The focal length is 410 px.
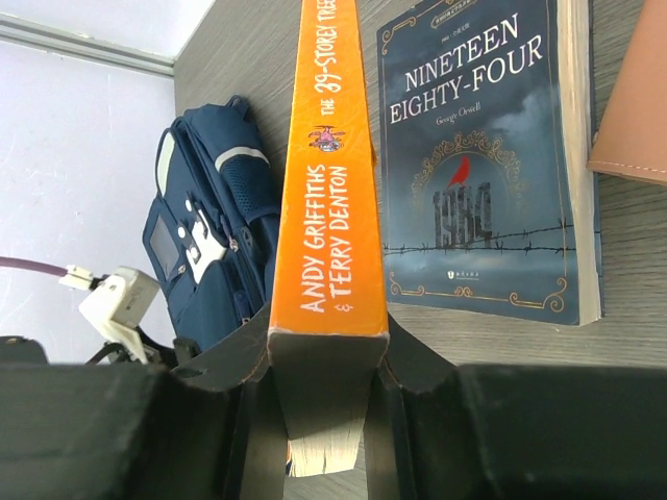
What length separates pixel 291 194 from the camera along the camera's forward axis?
0.315ft

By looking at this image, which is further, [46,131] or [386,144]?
[46,131]

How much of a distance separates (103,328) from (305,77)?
29.0 centimetres

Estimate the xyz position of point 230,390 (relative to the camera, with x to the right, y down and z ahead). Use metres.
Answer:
(-0.014, 0.019, 0.054)

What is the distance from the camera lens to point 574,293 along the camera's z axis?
7.61 inches

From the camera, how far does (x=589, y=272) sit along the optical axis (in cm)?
19.8

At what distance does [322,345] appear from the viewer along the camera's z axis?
7.7 centimetres

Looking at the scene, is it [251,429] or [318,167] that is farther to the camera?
[318,167]

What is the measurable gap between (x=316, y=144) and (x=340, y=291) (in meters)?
0.045

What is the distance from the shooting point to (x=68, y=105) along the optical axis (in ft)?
2.302

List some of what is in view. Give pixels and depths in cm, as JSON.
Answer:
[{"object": "orange-spined book", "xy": [331, 177], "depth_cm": 10.0}]

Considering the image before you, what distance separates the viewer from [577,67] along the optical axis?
7.74 inches

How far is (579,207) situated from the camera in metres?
0.195

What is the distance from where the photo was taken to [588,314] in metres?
0.197

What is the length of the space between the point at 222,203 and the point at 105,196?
1.332 ft

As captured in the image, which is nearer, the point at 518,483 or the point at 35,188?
the point at 518,483

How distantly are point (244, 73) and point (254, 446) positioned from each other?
546mm

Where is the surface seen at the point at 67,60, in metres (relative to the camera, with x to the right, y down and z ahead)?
(-0.469, -0.331, 0.707)
